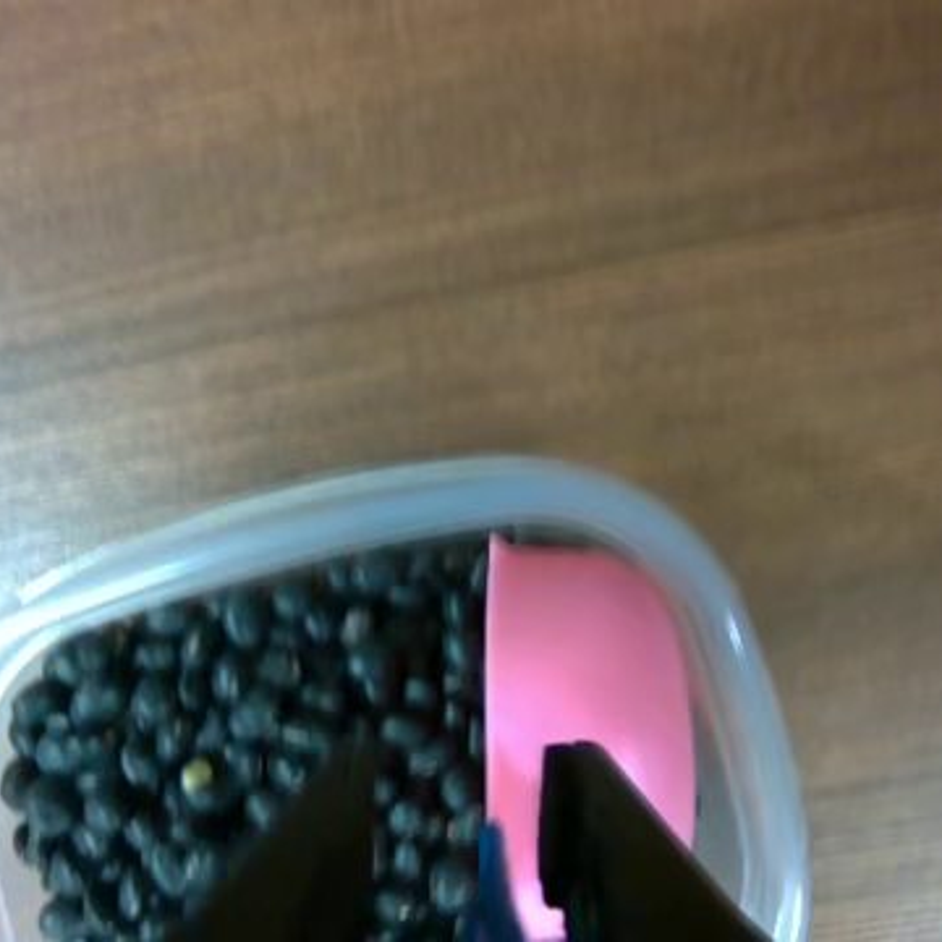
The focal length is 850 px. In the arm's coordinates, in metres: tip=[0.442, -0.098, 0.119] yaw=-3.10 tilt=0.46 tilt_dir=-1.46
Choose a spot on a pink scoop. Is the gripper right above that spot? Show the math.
Pink scoop: at (587, 665)
Where the gripper would land: (482, 676)
Error right in the image ~ 0.018 m
Error up in the image ~ 0.001 m
Image right, in the arm's axes = (cos(yaw), sin(yaw)) = (cos(-3.10), sin(-3.10)) = (-0.999, -0.042)
Image up, in the arm's axes = (-sin(yaw), cos(yaw)) = (0.042, -0.999)
Move = error right * image right + error up * image up = 0.018 * (-0.999, -0.042) + 0.001 * (0.042, -0.999) = (-0.018, -0.002) m
New position = tip + move = (0.442, -0.098) + (-0.018, -0.002) = (0.424, -0.100) m
Length of the move = sqrt((-0.018)**2 + (-0.002)**2) = 0.018 m
Lined up (within 0.02 m)? 0.018 < 0.02, so yes
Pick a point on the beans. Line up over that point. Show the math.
Beans: at (221, 733)
Where the gripper would land: (482, 676)
Error right in the image ~ -0.052 m
Error up in the image ~ -0.015 m
Image right, in the arm's axes = (cos(yaw), sin(yaw)) = (cos(-3.10), sin(-3.10)) = (-0.999, -0.042)
Image up, in the arm's axes = (-sin(yaw), cos(yaw)) = (0.042, -0.999)
Move = error right * image right + error up * image up = -0.052 * (-0.999, -0.042) + (-0.015) * (0.042, -0.999) = (0.051, 0.017) m
New position = tip + move = (0.442, -0.098) + (0.051, 0.017) = (0.493, -0.081) m
Length of the move = sqrt(0.051**2 + 0.017**2) = 0.054 m
Lined up before moving (within 0.02 m)? 0.054 >= 0.02, so no
